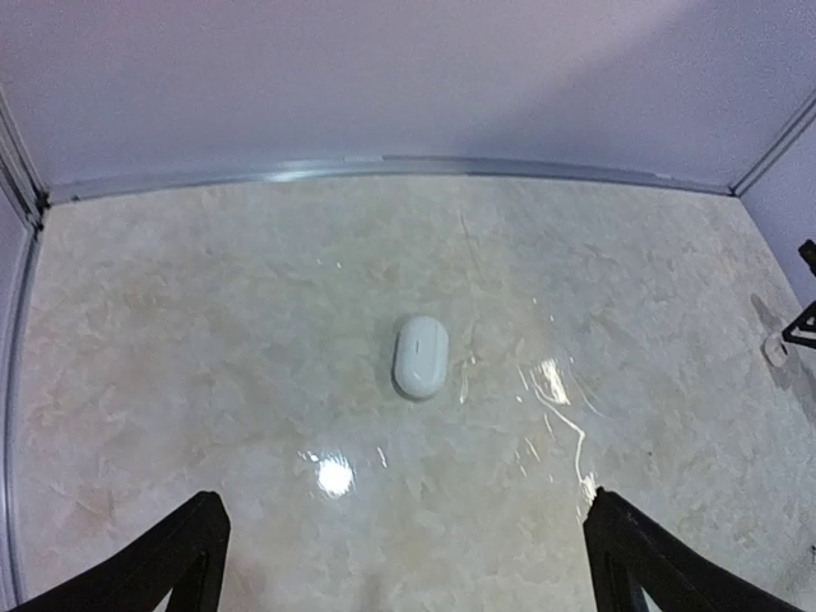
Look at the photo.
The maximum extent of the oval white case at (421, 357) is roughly 6.6cm.
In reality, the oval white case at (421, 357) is 4.2cm wide.
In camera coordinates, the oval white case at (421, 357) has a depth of 32.8cm.
